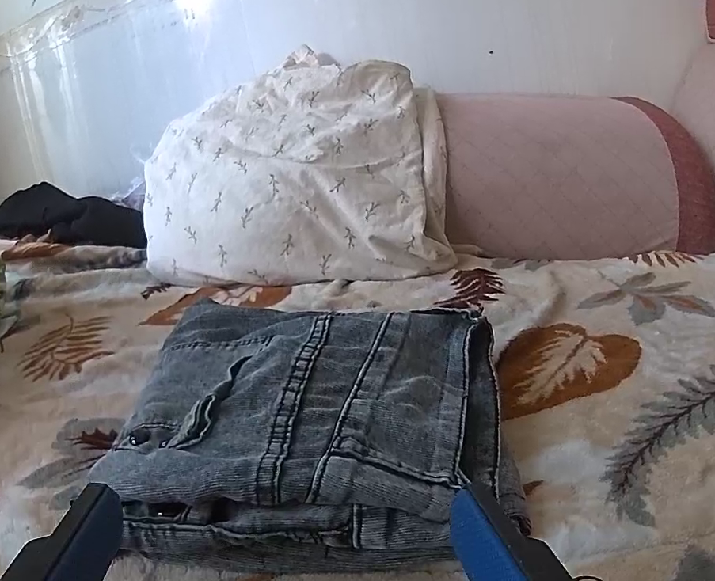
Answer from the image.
Question: Determine whether the spot at pixel (628, 110) or the bedspread at (640, 541) is closer to the camera.
a. the spot at pixel (628, 110)
b. the bedspread at (640, 541)
Answer: b

Question: Determine whether the spot at pixel (484, 35) or the spot at pixel (626, 476) is closer to the camera.
a. the spot at pixel (626, 476)
b. the spot at pixel (484, 35)
Answer: a

Question: Determine whether the spot at pixel (88, 221) or the spot at pixel (623, 561) is closer to the camera.
a. the spot at pixel (88, 221)
b. the spot at pixel (623, 561)
Answer: b

Question: Determine whether the spot at pixel (393, 575) or the spot at pixel (459, 43) is closer to the camera.
a. the spot at pixel (459, 43)
b. the spot at pixel (393, 575)
Answer: b

